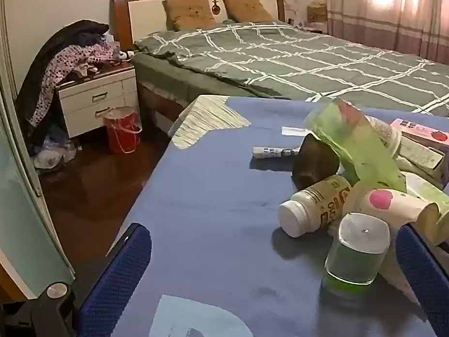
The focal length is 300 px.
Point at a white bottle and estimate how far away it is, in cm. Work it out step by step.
Position in the image: (315, 207)
Opposite edges: (307, 188), (325, 227)
Span in the image = √((325 - 307)² + (227 - 188)²) = 43 px
Real span ≈ 4.8 cm
Distance from the camera = focal length · real span / span in the image = 300 · 4.8 / 43 = 33.5 cm
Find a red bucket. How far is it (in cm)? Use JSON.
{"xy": [123, 129], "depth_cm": 181.8}
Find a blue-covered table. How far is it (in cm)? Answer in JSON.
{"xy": [223, 204], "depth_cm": 37.0}
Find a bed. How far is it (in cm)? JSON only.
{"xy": [296, 63], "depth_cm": 177.4}
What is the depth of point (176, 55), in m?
1.840
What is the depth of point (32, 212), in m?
0.745
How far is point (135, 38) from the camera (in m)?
2.154
